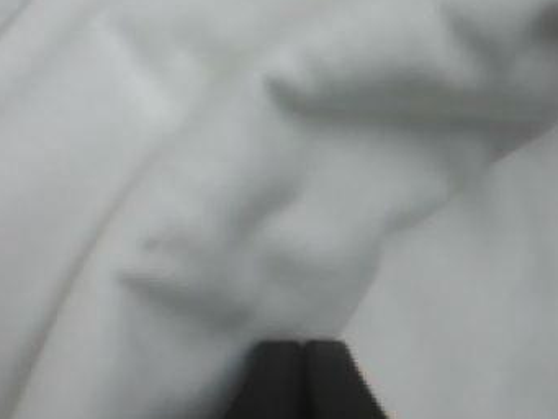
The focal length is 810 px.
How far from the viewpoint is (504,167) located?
14.5 centimetres

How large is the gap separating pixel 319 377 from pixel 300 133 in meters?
0.036

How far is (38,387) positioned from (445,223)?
0.071 m

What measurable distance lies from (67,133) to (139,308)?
25 millimetres

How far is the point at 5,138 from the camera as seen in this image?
0.105 meters

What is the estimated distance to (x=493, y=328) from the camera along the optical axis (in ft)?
0.459

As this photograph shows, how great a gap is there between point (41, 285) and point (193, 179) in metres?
0.024

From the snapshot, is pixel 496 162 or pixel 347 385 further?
pixel 496 162

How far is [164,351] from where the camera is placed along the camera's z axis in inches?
4.36

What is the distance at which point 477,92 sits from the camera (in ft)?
0.435

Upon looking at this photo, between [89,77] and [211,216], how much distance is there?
2.5cm

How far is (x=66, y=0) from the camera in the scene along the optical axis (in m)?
0.113

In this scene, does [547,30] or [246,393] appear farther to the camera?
[547,30]

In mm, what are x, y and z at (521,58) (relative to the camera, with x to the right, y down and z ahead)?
(40, -25, 134)

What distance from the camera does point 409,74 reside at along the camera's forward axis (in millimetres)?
124

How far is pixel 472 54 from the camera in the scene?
0.422 feet

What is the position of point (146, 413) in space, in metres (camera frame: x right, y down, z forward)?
(-0.018, 0.027, 0.110)

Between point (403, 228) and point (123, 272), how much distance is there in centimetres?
4.9

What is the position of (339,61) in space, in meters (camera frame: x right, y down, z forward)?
(0.009, -0.022, 0.119)

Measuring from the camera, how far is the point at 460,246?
0.457ft
